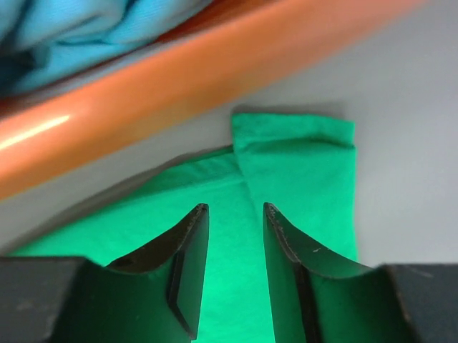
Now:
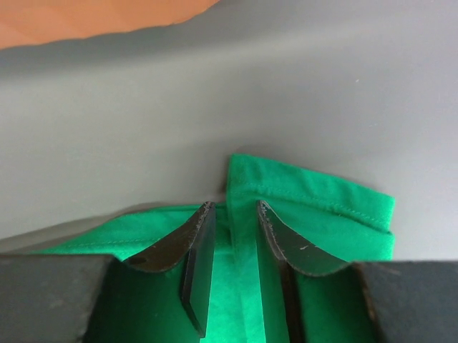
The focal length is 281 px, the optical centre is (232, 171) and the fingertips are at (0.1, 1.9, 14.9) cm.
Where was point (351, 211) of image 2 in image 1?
[323, 137]
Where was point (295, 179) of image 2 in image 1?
[281, 126]
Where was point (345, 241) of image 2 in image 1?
[321, 159]
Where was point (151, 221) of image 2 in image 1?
[185, 170]
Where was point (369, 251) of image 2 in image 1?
[339, 163]
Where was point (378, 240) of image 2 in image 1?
[345, 154]
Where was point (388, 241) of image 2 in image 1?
[352, 153]
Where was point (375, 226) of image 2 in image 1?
[342, 143]
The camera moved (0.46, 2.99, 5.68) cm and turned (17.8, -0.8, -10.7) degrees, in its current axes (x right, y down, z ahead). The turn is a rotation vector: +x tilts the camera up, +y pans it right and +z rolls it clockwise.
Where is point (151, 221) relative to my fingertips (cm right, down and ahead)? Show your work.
Same point in image 1: (185, 170)
Lens distortion: small
Without the rotation = (185, 170) rotated by (-17.8, 0.8, 10.7) degrees = (180, 250)
Disparity in x = 180 - 151 = 29 px
Pixels from centre = 180 - 232 = -52 px
Depth = (focal length * move right - pixels from centre * move ahead) / disparity = (281 * 0.46 - (-52) * 5.68) / 29 = (129.26 - (-295.36)) / 29 = 424.62 / 29 = 14.6 cm
Right of the camera = (x - centre x) * depth / focal length = (151 - 232) * 14.6 / 281 = -4.2 cm
Down from the camera = (y - centre y) * depth / focal length = (221 - 171) * 14.6 / 281 = 2.6 cm
From the fingertips = (right, down, depth) - fingertips = (-4.2, 2.6, 14.6) - (0.1, 1.9, 14.9) = (-4.3, 0.7, -0.3) cm
Would closing now pinch that exact spot? maybe
